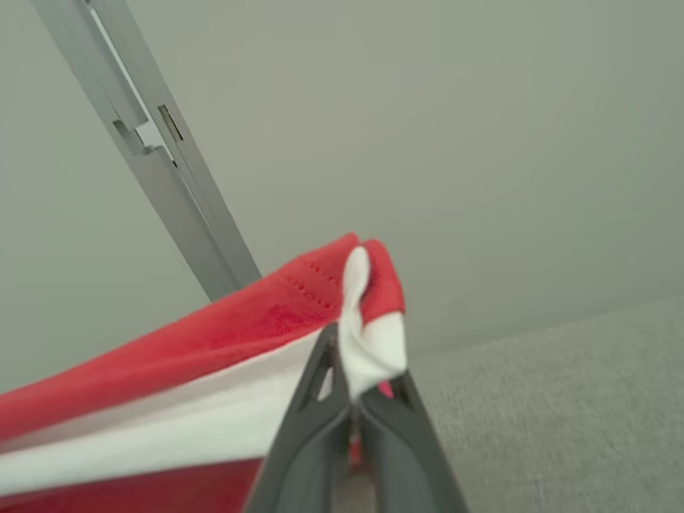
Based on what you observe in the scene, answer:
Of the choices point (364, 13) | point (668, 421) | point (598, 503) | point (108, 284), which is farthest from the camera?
point (108, 284)

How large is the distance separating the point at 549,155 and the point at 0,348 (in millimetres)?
701

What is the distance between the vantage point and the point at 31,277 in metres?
0.58

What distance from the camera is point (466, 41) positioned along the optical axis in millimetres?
431

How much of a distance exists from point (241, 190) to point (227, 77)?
10.7 centimetres

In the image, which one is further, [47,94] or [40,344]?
[40,344]

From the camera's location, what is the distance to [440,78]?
446 mm

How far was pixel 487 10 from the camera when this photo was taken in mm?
419

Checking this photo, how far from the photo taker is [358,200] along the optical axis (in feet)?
1.66

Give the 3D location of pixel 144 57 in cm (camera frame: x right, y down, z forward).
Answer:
(-17.6, -17.6, 45.3)

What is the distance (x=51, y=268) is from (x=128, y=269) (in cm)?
9.3

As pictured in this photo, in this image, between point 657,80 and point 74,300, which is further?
point 74,300

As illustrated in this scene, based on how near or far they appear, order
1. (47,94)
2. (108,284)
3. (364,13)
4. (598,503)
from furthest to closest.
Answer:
(108,284)
(47,94)
(364,13)
(598,503)

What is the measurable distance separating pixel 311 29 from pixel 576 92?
0.23 m

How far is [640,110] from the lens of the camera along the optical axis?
448 mm

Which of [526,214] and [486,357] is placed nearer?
[486,357]

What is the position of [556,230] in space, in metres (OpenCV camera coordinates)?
(0.217, -0.025, 0.506)

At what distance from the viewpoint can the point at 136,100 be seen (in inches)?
18.61

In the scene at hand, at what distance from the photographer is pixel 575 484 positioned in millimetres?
171

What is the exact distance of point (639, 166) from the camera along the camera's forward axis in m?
0.47

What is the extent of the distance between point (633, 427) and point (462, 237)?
341 millimetres

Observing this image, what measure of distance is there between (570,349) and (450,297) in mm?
314

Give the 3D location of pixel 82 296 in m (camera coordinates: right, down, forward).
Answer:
(-0.310, 0.049, 0.587)
